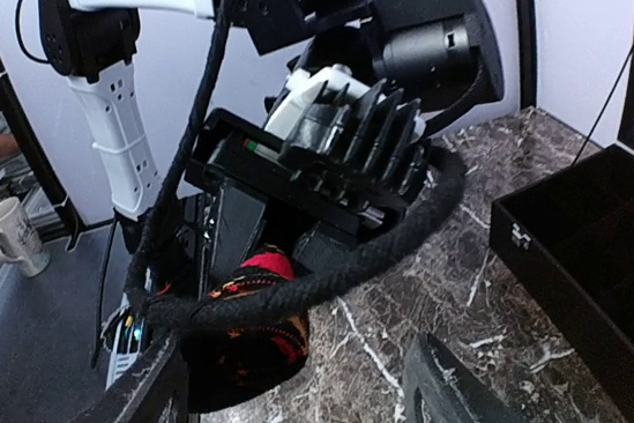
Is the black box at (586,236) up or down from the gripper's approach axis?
down

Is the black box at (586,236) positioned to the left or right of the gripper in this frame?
right

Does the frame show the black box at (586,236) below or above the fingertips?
above

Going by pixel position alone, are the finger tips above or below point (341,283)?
below

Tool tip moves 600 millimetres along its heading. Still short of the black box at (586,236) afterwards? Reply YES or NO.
NO

